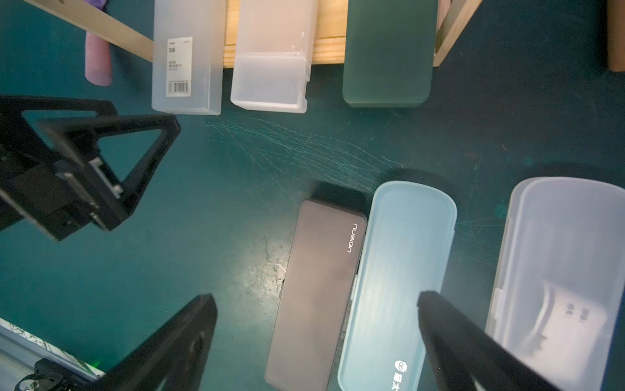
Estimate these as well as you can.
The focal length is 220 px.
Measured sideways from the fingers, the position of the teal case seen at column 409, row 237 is 0.090 metres to the right.
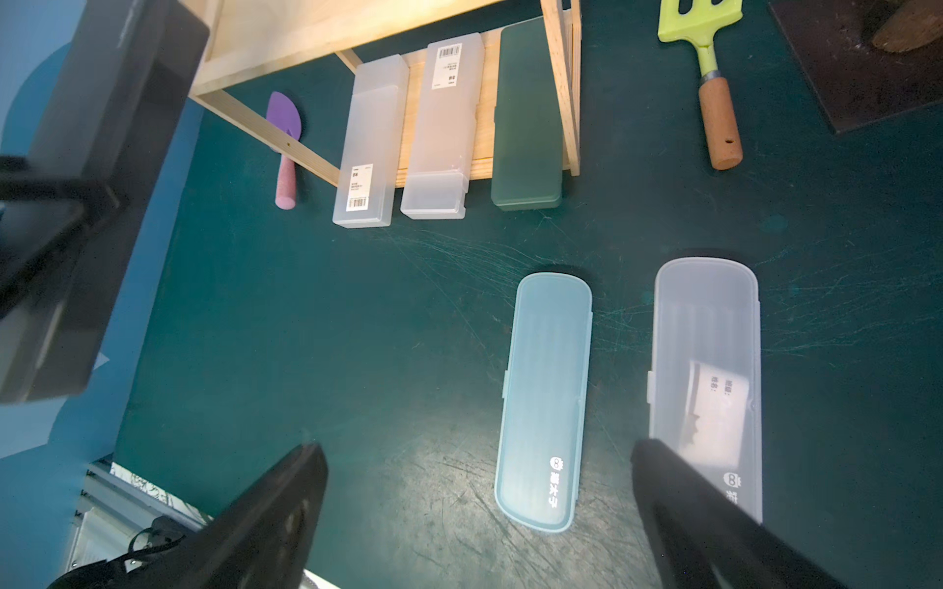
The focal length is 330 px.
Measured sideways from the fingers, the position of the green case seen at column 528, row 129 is 0.056 metres to the right.
